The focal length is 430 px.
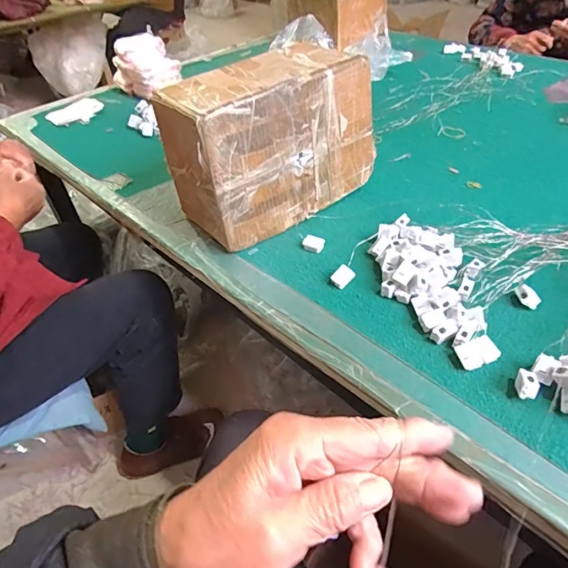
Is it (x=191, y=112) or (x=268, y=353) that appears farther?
(x=268, y=353)

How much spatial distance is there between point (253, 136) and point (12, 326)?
1.516 ft

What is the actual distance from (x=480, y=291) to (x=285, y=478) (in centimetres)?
40.3

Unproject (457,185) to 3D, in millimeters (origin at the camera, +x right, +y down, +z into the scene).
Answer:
(293, -167, 730)

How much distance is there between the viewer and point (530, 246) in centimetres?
51.3

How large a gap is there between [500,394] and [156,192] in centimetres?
60.9

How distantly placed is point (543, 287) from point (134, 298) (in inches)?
23.36

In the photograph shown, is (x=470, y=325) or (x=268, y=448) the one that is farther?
(x=470, y=325)

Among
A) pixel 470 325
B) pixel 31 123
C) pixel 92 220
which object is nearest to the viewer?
pixel 470 325

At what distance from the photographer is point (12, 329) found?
2.133 feet

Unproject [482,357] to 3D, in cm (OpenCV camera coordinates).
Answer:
(21.1, 7.8, 45.9)

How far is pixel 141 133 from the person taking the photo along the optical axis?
92.0 centimetres

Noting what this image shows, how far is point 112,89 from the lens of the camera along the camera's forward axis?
1.112 metres

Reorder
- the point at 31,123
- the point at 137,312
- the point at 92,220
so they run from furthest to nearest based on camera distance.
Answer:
1. the point at 92,220
2. the point at 31,123
3. the point at 137,312

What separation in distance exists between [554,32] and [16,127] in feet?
4.932

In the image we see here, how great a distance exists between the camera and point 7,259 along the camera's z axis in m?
0.536

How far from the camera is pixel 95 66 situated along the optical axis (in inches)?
90.13

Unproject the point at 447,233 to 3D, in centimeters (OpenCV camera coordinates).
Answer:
(22.4, -6.9, 59.1)

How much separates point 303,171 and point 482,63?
85.7 cm

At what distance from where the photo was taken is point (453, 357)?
47.0cm

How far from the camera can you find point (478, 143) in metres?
0.830

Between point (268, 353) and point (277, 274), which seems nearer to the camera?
point (277, 274)

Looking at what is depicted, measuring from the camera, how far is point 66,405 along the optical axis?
773 millimetres
